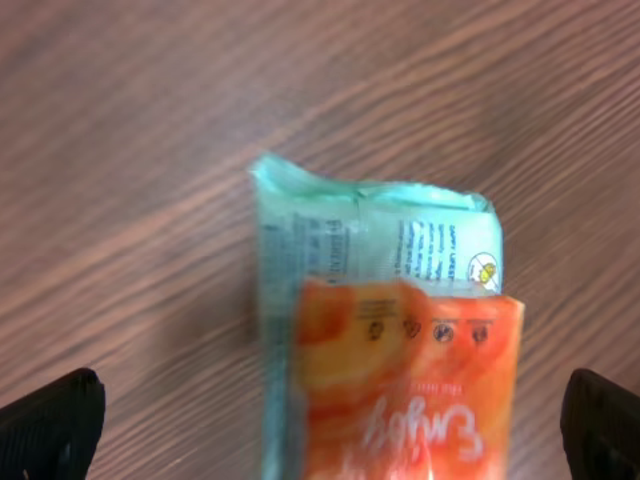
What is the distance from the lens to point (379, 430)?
10.2 cm

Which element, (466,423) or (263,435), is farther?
(263,435)

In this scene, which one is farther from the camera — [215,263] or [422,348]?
[215,263]

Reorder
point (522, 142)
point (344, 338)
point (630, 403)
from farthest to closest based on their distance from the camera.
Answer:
point (522, 142), point (344, 338), point (630, 403)

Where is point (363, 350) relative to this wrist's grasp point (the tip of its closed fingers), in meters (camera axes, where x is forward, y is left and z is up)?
(0.007, -0.010, 0.008)

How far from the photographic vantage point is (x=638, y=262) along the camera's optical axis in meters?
0.251

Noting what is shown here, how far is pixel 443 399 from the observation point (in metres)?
0.102

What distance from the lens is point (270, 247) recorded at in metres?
0.128

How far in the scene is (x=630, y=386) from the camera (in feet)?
0.821

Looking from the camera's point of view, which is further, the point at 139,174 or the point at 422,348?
the point at 139,174

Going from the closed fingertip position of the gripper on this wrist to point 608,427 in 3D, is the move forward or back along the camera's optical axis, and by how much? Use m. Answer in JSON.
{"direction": "back", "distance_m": 0.022}

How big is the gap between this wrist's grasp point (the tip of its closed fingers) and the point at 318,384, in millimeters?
6

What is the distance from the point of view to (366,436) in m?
0.102

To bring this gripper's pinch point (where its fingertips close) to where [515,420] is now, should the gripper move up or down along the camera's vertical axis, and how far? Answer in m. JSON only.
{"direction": "down", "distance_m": 0.069}

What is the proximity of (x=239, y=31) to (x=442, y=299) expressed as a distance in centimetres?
18.6

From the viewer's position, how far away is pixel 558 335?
0.245 meters

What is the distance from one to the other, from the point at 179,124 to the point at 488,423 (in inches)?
7.59

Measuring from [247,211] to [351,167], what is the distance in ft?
0.195

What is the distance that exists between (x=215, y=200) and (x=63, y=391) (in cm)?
15.0

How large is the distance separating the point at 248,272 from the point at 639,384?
0.238 metres

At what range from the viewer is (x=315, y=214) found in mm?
124

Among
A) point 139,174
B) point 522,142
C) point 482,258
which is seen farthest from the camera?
point 522,142

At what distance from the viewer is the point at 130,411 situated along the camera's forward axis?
0.219 m

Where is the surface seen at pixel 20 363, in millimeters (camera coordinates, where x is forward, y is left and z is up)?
(213, 147, -61)

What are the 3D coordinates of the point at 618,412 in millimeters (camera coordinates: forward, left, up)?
(72, -51, -29)

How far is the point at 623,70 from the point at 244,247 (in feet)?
0.792

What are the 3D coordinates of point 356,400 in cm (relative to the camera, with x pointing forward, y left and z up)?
(10.2, -0.9, -3.8)
